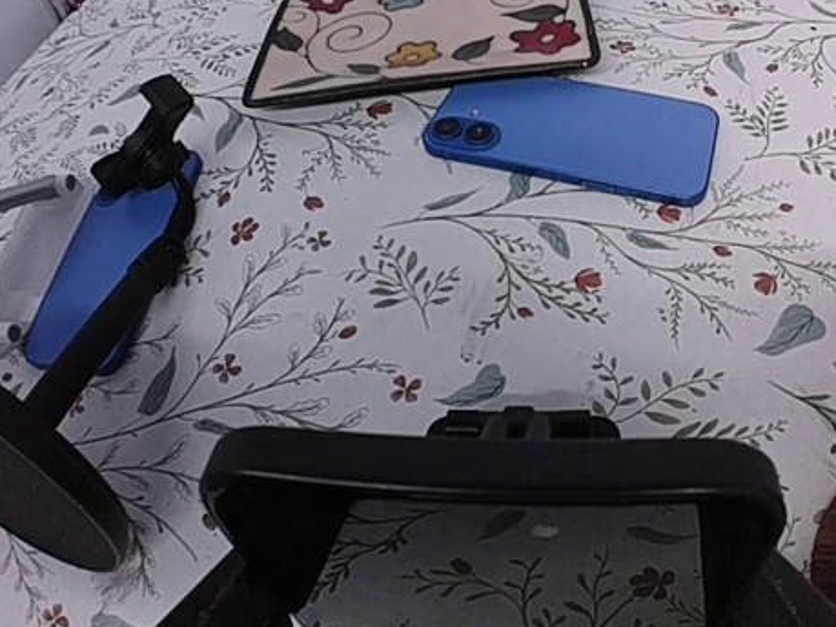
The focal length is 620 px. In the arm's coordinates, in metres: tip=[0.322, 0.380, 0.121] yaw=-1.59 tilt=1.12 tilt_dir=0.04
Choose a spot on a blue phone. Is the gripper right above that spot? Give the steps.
Blue phone: pixel (612, 141)
Where the gripper would land: (500, 566)
Error right in the image ≈ 0.048 m
Error up in the image ≈ 0.212 m
Image right, in the arm's axes = (cos(yaw), sin(yaw)) = (cos(-1.59), sin(-1.59)) = (-0.019, -1.000)
Image up, in the arm's axes = (-sin(yaw), cos(yaw)) = (1.000, -0.019)
Move = error right * image right + error up * image up = 0.048 * (-0.019, -1.000) + 0.212 * (1.000, -0.019) = (0.211, -0.052) m
Target = tip + move = (0.322, 0.380) + (0.211, -0.052) = (0.533, 0.328) m
Distance to move = sqrt(0.211^2 + (-0.052)^2) = 0.217 m
Lined up (within 0.02 m)? 0.217 >= 0.02, so no
